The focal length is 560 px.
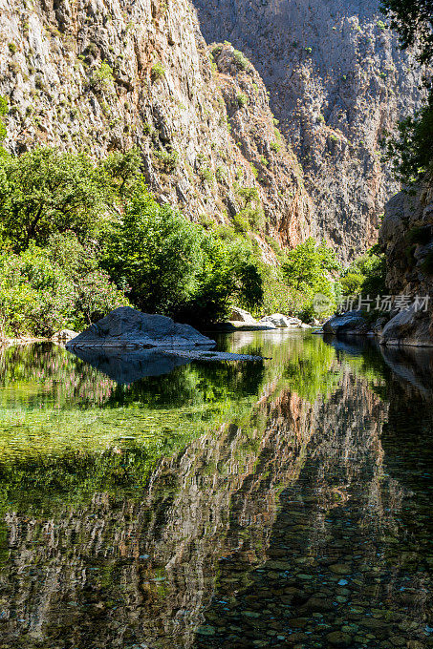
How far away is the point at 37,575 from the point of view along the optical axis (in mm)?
3673

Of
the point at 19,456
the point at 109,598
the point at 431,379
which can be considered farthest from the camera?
the point at 431,379

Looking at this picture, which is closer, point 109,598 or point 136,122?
point 109,598

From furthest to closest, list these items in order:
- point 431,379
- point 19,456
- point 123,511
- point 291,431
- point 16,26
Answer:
1. point 16,26
2. point 431,379
3. point 291,431
4. point 19,456
5. point 123,511

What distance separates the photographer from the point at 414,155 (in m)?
28.0

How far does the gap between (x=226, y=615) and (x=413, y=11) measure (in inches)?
1077

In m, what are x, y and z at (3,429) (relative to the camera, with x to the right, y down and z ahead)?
(-2.97, 1.46, 7.84)

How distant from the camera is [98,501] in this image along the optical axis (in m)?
5.10

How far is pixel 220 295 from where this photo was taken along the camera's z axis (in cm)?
4370

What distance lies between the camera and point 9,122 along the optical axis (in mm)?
44289

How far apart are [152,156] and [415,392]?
5532cm

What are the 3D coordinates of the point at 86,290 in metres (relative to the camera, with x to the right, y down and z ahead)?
(-7.04, -1.84, 30.15)

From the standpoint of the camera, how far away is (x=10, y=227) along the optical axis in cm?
3165

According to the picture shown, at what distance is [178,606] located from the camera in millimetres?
3350

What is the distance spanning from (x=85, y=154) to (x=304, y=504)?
46.8m

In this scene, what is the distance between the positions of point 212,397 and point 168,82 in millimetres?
65372

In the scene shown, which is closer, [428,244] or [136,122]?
[428,244]

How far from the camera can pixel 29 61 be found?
158 ft

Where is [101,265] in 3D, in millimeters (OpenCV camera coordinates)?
(-7242, -3716, 35127)

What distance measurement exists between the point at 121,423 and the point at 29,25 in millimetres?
51441

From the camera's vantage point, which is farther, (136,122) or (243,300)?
(136,122)

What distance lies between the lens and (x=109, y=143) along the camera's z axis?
56.3 metres

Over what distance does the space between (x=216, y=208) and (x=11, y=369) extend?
64.6 meters
